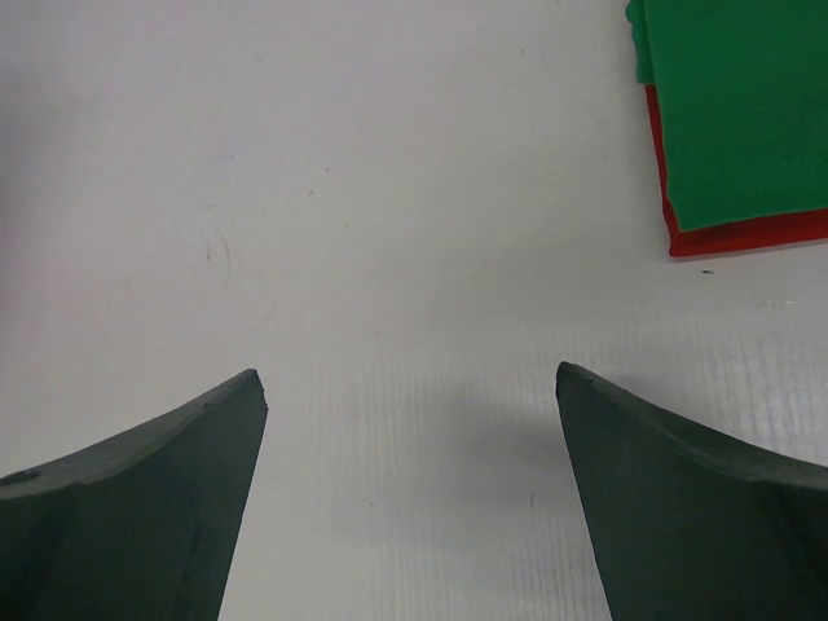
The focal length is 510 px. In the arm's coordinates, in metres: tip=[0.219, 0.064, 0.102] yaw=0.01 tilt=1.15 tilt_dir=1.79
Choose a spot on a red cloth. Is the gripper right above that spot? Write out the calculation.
Red cloth: at (766, 232)
Spot straight below the gripper: (498, 394)
Gap right in the picture ≈ 0.110 m
Gap up in the picture ≈ 0.056 m
Picture right, in the arm's axes = (cos(yaw), sin(yaw)) = (cos(0.01), sin(0.01)) = (1.000, 0.010)
Picture up, in the arm's axes = (-sin(yaw), cos(yaw)) = (-0.010, 1.000)
Move = gap right × picture right + gap up × picture up = 0.110 × (1.000, 0.010) + 0.056 × (-0.010, 1.000) = (0.109, 0.057) m
Goal = tip + move = (0.219, 0.064) + (0.109, 0.057) = (0.328, 0.121) m
Length of the move = √(0.109² + 0.057²) = 0.123 m
Lined up (within 0.02 m)? 0.123 ≥ 0.02, so no
